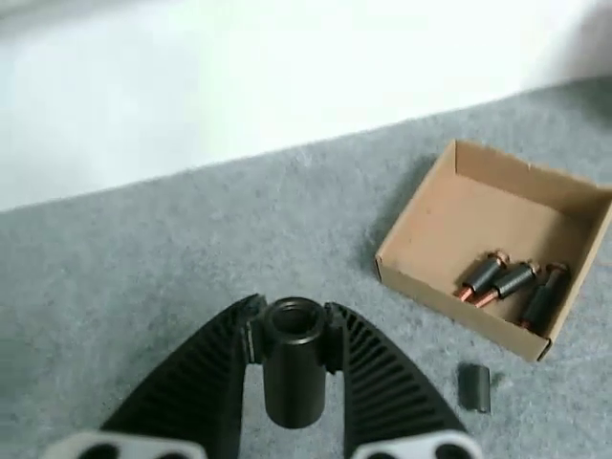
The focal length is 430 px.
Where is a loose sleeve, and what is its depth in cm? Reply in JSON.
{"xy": [473, 387], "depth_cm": 34.1}
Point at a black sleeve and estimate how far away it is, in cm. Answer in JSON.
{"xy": [292, 374], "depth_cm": 11.3}
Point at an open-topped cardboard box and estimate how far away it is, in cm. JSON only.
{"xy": [440, 297], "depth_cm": 36.6}
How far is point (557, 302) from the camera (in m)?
0.360
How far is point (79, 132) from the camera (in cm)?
49.9
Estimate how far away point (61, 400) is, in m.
0.427
